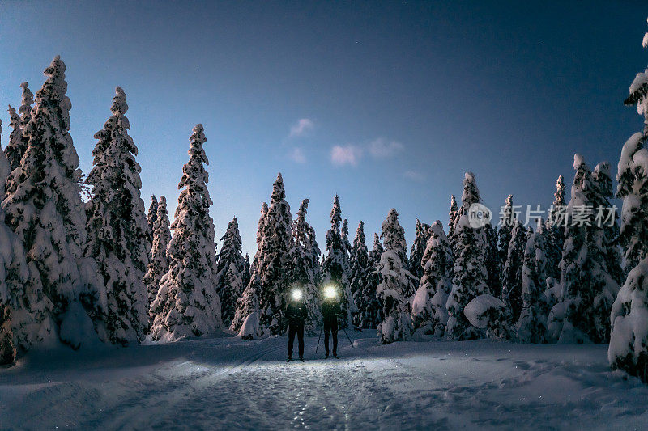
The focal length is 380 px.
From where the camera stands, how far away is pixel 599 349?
859 centimetres

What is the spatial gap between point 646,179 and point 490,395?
493 centimetres

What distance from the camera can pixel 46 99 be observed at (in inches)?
570

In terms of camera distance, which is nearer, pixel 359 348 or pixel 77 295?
pixel 77 295

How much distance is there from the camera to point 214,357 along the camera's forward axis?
41.2ft

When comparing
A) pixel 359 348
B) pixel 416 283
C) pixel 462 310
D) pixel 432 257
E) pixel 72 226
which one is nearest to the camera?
pixel 72 226

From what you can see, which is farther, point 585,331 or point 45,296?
point 585,331

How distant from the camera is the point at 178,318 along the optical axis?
26031 mm

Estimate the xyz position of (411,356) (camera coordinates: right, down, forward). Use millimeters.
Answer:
(2650, 4250, 11328)

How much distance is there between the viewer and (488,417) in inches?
182

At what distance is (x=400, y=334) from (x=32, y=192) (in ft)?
59.7

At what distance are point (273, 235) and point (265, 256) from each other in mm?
1977

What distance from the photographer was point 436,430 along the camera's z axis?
4238mm

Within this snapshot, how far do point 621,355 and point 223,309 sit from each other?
43.9m

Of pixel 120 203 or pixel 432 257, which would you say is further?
pixel 432 257

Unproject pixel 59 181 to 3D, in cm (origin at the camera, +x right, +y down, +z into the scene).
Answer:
(-978, -126, 1390)

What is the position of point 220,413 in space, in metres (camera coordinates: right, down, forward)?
(-1.40, 2.69, 5.09)

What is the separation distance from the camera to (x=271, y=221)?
33.1 metres

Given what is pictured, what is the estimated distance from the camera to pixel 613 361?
5.95 meters

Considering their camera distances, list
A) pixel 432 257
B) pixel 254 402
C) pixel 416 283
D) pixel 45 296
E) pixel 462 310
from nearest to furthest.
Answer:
pixel 254 402
pixel 45 296
pixel 462 310
pixel 432 257
pixel 416 283

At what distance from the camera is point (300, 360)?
40.7ft

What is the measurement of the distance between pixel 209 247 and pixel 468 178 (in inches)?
779

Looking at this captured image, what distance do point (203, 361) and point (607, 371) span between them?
10110 millimetres
